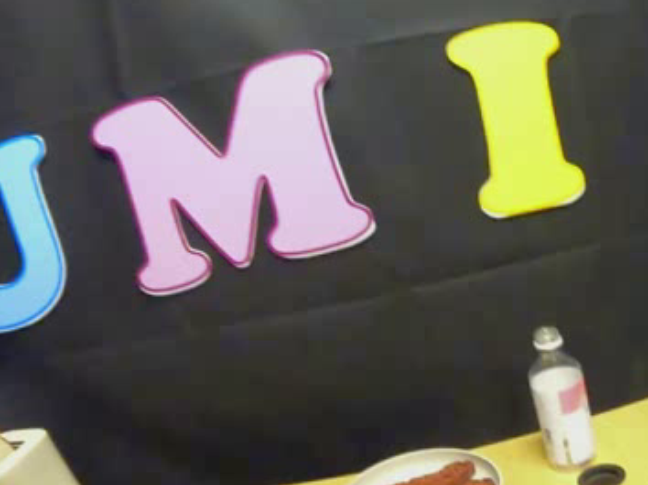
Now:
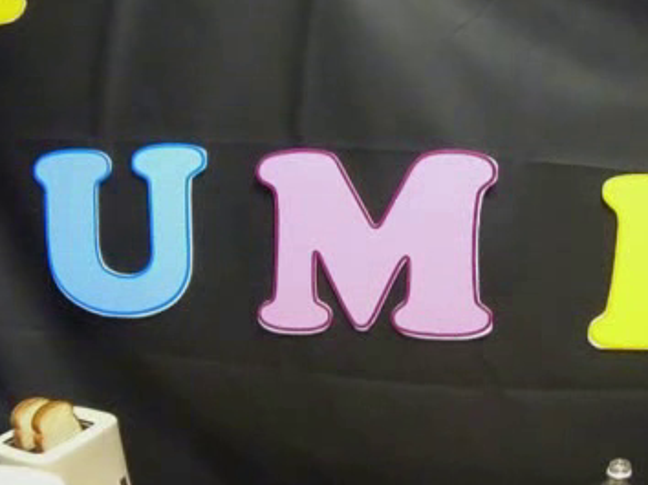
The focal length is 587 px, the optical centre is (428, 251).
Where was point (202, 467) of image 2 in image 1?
[147, 458]
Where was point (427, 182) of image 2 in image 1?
[260, 94]
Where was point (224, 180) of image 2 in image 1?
[66, 158]
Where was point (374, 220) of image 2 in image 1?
[219, 150]
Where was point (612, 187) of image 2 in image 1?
[456, 47]
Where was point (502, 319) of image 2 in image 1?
[383, 213]
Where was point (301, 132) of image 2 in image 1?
[125, 88]
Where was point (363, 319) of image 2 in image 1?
[241, 255]
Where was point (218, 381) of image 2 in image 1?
[127, 364]
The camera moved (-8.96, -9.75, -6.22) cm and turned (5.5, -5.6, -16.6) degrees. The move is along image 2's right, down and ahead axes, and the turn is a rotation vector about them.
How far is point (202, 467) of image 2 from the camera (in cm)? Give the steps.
Match in image 1: (147, 458)
Lens distortion: too large to triangulate
Depth by eye ≈ 90.8 cm
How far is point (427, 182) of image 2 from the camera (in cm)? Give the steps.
Match in image 1: (260, 94)
Lens distortion: too large to triangulate
Depth by eye ≈ 87.2 cm
